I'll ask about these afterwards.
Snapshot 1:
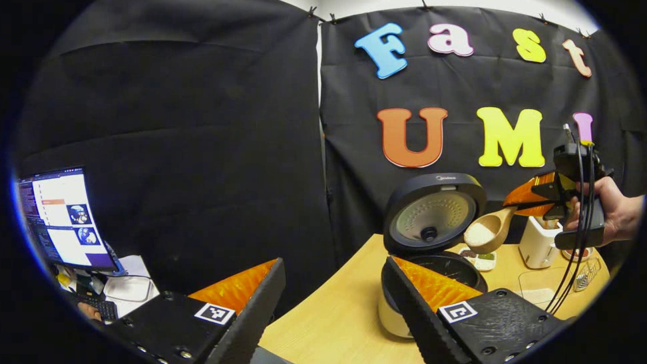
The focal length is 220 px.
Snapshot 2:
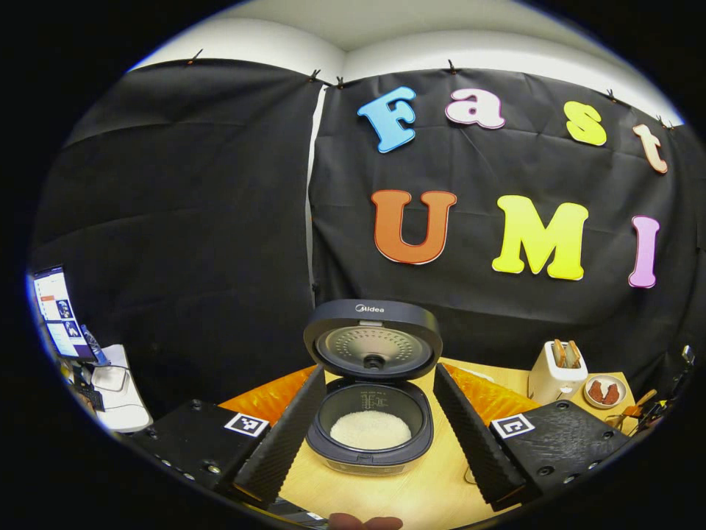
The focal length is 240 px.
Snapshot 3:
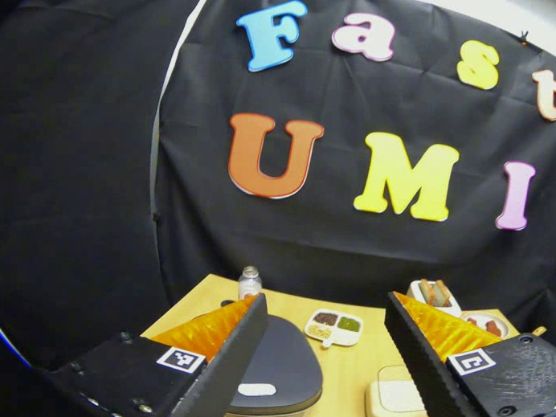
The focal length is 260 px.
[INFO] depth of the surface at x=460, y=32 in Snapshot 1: 63.9 centimetres.
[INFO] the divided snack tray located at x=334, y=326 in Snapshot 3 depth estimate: 64.2 centimetres.
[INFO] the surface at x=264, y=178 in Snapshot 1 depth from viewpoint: 87.6 centimetres.
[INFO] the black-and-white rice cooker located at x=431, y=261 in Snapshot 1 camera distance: 41.8 centimetres.
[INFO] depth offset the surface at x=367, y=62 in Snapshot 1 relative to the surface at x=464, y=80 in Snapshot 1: 20.1 centimetres.
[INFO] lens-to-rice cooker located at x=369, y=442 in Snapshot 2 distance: 33.3 centimetres.
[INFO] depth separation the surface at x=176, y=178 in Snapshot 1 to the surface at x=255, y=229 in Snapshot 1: 23.4 centimetres.
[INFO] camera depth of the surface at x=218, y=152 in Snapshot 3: 87.5 centimetres.
